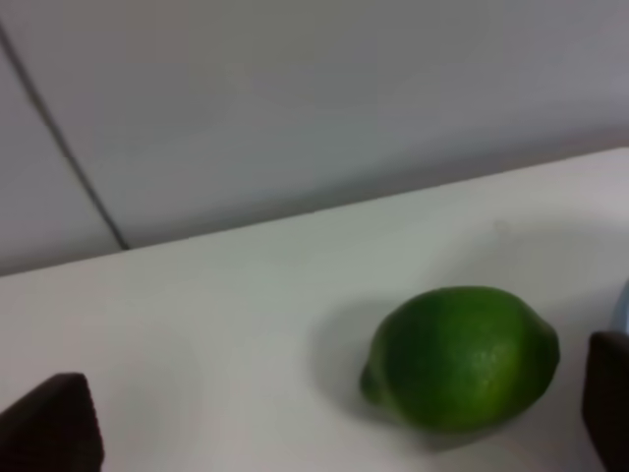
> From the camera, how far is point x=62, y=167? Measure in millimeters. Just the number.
391
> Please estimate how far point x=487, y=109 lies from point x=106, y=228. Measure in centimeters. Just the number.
28.6
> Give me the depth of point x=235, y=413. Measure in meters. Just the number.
0.300
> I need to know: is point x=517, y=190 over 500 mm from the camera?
no
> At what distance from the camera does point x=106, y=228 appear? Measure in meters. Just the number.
0.444
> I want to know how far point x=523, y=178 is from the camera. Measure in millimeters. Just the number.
405
